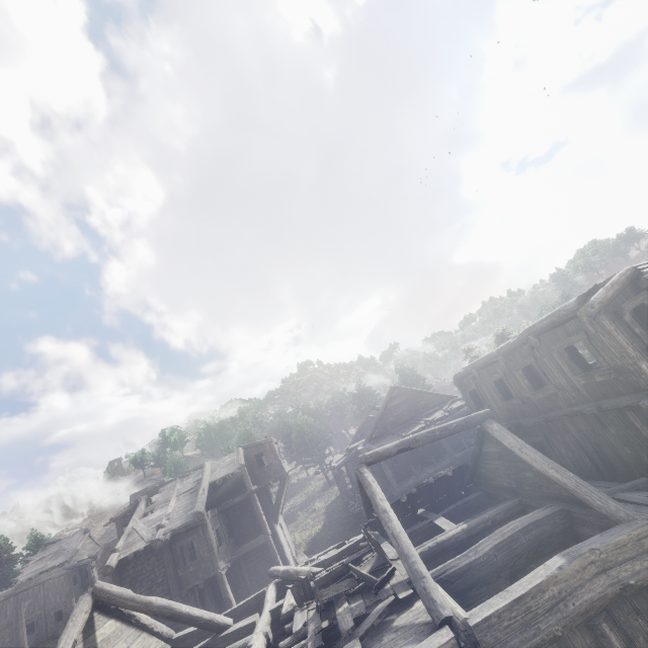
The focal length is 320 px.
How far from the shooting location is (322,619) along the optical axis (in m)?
8.54

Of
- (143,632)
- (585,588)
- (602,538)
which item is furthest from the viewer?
(143,632)

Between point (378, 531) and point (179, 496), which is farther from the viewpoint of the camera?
point (179, 496)

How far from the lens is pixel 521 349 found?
12109 millimetres

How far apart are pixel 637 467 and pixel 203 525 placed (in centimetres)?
1957

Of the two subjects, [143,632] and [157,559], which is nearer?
[143,632]

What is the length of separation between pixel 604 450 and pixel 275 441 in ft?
70.0

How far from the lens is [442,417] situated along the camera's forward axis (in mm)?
23625

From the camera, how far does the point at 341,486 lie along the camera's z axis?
1149 inches

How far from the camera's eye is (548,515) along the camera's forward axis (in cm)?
861

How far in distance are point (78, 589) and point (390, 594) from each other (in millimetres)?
44880

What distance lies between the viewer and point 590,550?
21.2ft

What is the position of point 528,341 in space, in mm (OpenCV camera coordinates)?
(7325, 636, 11633)

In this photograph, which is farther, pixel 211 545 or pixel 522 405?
pixel 211 545

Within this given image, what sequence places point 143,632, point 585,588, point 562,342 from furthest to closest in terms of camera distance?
point 143,632 → point 562,342 → point 585,588

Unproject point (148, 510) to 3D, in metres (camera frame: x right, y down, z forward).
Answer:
(-11.22, 11.94, 20.70)

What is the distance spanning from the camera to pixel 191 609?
10.9 meters

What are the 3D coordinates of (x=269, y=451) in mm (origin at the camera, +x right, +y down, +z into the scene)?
(-4070, 9547, 24344)

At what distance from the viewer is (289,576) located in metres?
13.0

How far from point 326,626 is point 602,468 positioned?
9.71 metres

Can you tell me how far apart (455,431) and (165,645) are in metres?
13.7

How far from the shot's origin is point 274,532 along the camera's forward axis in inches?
871

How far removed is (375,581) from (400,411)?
17717mm
